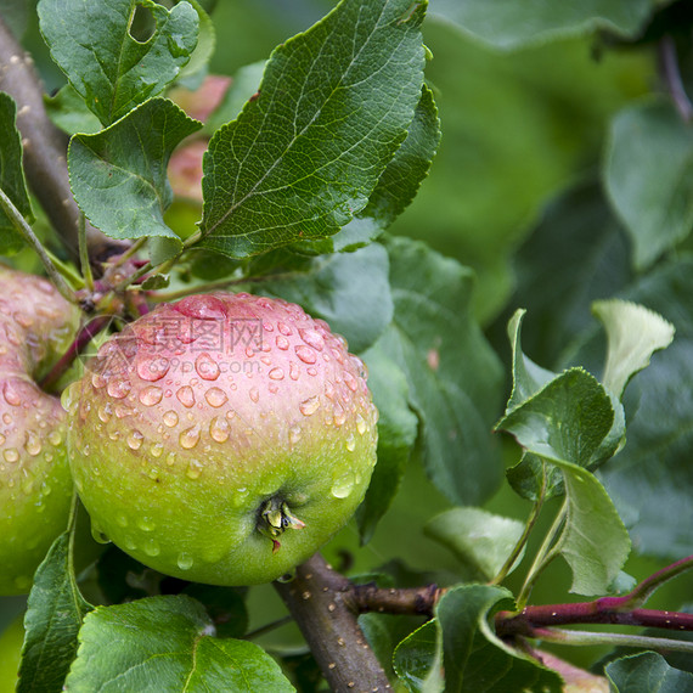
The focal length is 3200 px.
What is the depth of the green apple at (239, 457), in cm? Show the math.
Opposite edges: (68, 438), (378, 438)
Actual size ≈ 6.6 cm
Size in pixels = 378 - 68 = 310 px
Distance = focal length × actual size / size in pixels = 3200 × 6.6 / 310 = 68.1 cm
